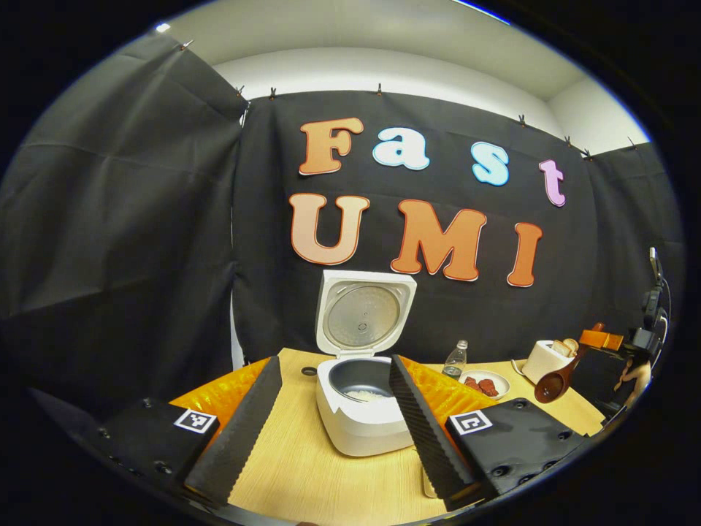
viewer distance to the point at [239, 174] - 0.911 metres
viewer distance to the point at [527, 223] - 0.811 metres
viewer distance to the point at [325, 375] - 0.487 metres
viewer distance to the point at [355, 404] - 0.334 metres
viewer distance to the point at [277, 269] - 0.998 metres
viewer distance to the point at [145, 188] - 0.454 metres
